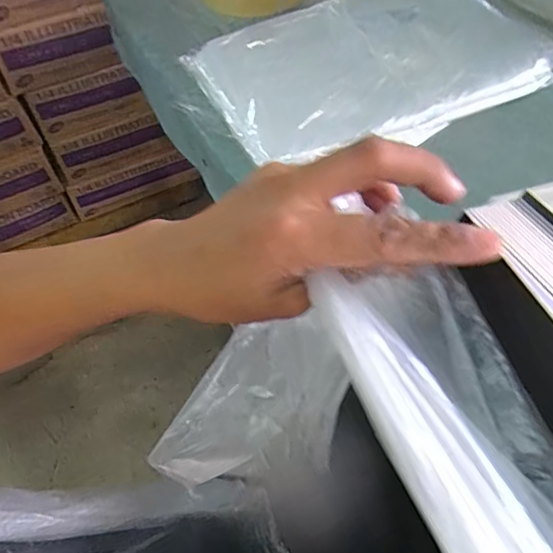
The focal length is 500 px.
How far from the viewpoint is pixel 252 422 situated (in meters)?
0.334

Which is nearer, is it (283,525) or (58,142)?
(283,525)

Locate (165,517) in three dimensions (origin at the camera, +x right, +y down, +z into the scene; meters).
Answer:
(-0.073, 0.157, 0.329)

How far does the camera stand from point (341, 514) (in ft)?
1.452

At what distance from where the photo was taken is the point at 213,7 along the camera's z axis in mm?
701

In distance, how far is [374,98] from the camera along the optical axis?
498 mm

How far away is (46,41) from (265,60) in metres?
0.851

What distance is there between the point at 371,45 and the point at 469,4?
0.148 m

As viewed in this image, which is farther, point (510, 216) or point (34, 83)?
point (34, 83)

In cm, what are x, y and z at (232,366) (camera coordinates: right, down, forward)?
(-3.1, 6.3, 35.0)

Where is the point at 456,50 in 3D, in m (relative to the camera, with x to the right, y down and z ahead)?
(0.200, -0.252, 0.552)

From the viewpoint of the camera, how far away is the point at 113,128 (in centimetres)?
125.1

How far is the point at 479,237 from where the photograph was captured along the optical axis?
184 millimetres

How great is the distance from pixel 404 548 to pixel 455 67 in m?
0.467

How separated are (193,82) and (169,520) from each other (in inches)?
16.76

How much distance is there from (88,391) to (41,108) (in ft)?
2.329

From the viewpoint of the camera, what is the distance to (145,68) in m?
0.606

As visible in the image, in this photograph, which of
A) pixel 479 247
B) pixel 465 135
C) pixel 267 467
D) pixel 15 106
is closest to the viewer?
pixel 479 247

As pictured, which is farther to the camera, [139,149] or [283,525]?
[139,149]

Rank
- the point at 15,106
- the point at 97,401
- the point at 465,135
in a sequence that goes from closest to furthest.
1. the point at 465,135
2. the point at 15,106
3. the point at 97,401

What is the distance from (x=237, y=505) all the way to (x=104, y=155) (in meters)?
1.131

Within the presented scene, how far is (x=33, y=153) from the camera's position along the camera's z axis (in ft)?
4.144

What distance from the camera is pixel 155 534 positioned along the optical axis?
1.027 ft
